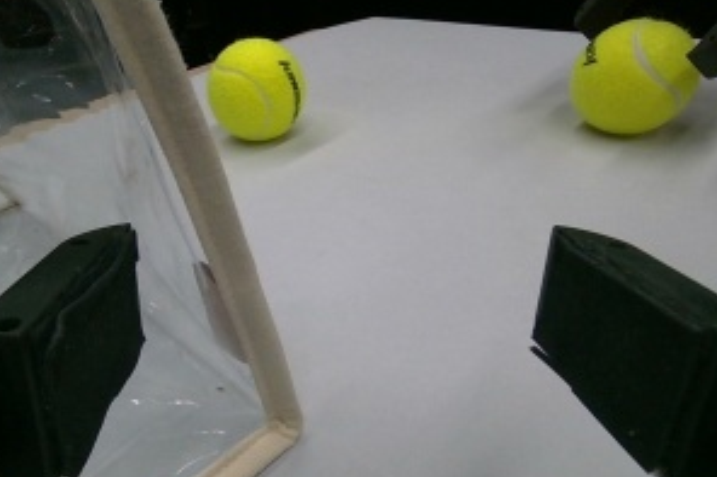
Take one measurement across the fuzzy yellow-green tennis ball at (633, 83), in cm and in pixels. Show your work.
Physical size ≈ 6.3 cm
Edge pixels: (625, 23), (641, 131)
Size in the image = √((641 − 625)² + (131 − 23)²) = 109 px
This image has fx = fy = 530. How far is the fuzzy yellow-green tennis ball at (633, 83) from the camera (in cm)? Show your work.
Distance from the camera = focal length × physical size / size in the image = 530 × 6.3 / 109 = 30.6 cm
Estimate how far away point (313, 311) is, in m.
0.22
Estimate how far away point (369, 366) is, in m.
0.19
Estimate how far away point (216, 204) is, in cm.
12.4
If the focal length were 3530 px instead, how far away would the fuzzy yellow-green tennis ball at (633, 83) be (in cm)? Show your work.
Distance from the camera = focal length × physical size / size in the image = 3530 × 6.3 / 109 = 204.0 cm
